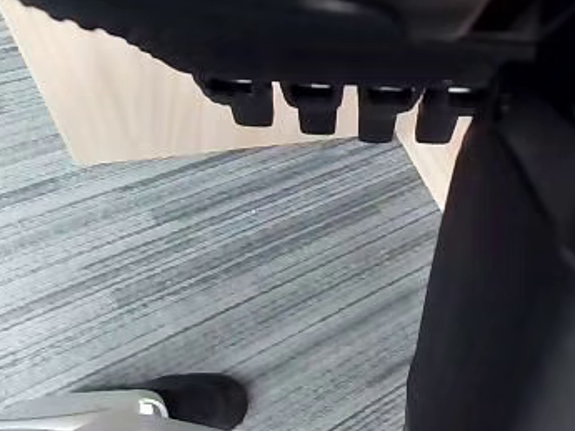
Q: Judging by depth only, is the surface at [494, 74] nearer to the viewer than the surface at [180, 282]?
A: yes
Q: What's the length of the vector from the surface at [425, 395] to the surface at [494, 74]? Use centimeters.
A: 4.6 cm
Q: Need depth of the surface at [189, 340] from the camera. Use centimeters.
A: 59.6 cm
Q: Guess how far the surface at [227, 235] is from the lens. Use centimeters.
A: 63.7 cm
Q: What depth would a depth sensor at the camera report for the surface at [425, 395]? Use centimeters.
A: 7.1 cm
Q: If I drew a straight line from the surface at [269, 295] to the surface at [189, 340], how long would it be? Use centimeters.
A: 10.2 cm
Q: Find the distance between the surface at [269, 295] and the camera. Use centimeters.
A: 62.2 cm
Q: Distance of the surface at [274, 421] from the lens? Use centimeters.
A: 58.2 cm
